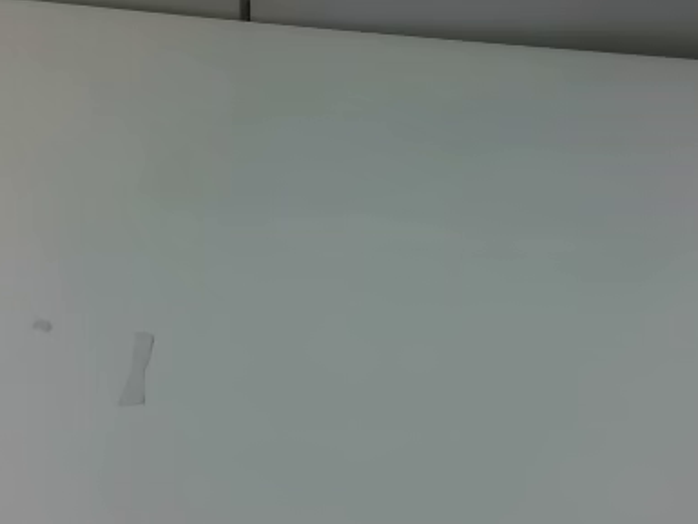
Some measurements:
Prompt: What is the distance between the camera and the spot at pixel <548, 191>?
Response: 58.9 cm

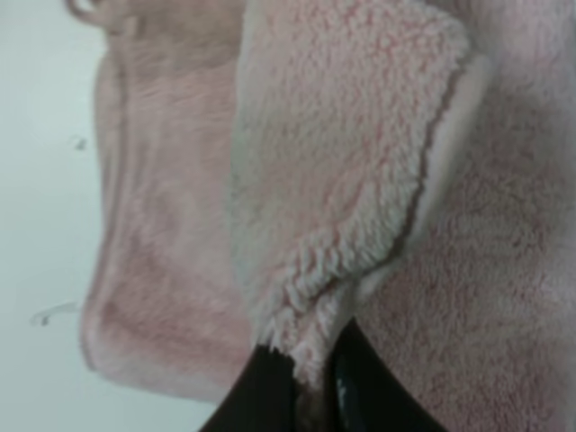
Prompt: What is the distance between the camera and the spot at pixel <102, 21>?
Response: 24.5 cm

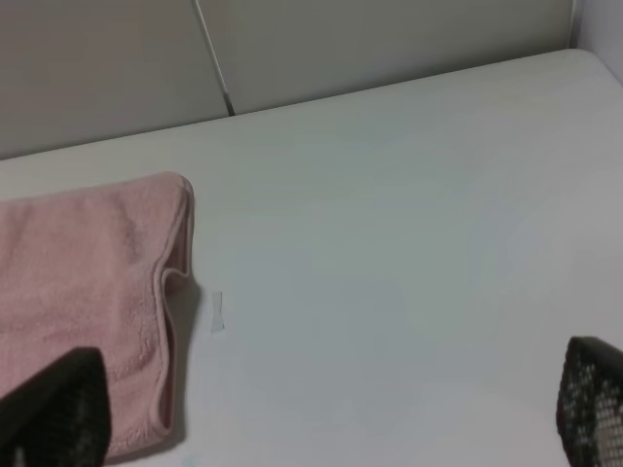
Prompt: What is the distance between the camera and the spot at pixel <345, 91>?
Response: 69.5 cm

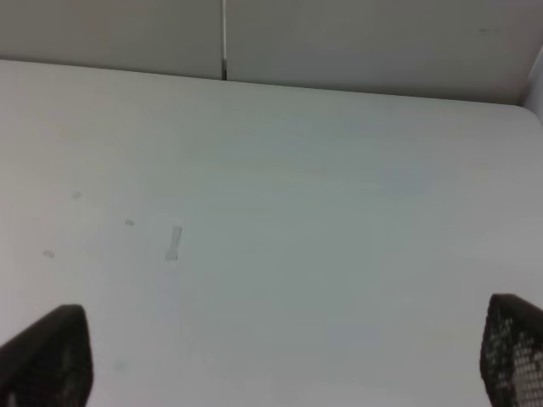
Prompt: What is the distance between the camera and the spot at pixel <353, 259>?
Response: 48.6 cm

